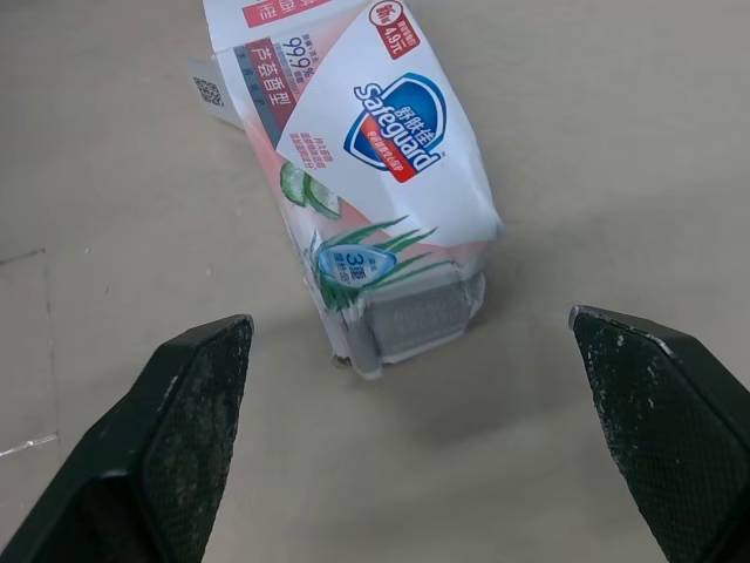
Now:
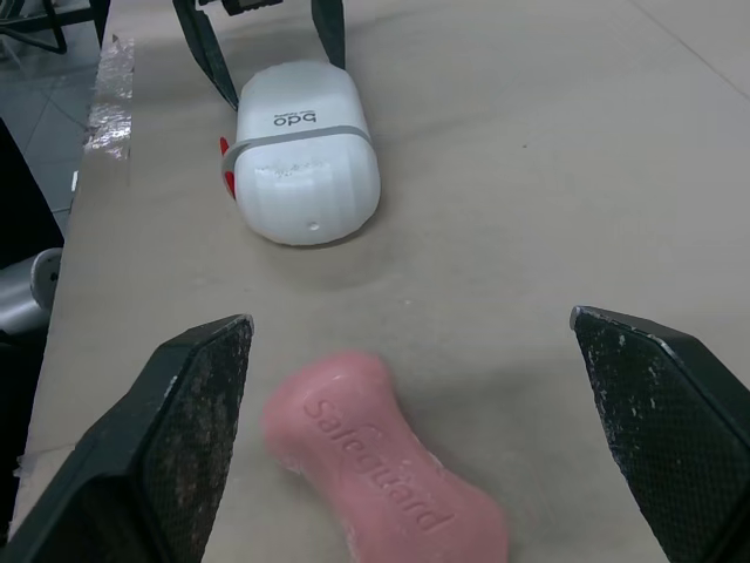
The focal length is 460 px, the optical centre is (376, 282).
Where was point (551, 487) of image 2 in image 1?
[543, 252]
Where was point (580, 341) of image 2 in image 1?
on the gripper
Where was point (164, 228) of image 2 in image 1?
[94, 24]
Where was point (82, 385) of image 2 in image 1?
[21, 193]
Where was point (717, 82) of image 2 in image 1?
out of view
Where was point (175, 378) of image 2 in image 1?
on the gripper
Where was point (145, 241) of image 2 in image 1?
[74, 39]
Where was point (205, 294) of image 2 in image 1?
[148, 90]
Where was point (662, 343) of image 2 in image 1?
on the gripper
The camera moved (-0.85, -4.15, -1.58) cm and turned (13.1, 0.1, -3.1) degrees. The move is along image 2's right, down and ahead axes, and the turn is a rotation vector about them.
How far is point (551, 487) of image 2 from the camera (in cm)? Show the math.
Same point in image 1: (543, 252)
Lens distortion: small
Without the rotation = (543, 252) rotated by (-13.1, -0.1, 3.1) degrees = (543, 367)
Shift in y = 367 − 487 = -120 px
Pixels from centre = 367 − 282 = 85 px
Depth = (focal length × move down − pixels from centre × move ahead) / shift = (460 × (-4.15) − 85 × (-1.58)) / (-120) = (-1909 − (-134.3)) / (-120) = -1774.7 / (-120) = 14.8 cm
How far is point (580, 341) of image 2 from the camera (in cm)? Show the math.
Same point in image 1: it moves with the camera, so can't triangulate
Depth ≈ 9.9 cm
